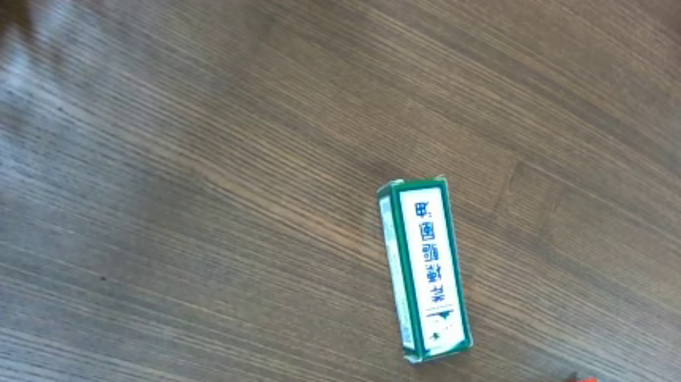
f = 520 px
What's the green box's width? Measure in cm. Roughly is fine. Format: JSON

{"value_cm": 4}

Wider than 4 centimeters? I mean the white printed label at pixel (429, 240). Format: JSON

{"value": false}

Figure out the length of the green box. Measure in cm. Roughly is fine. Format: JSON

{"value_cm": 9}

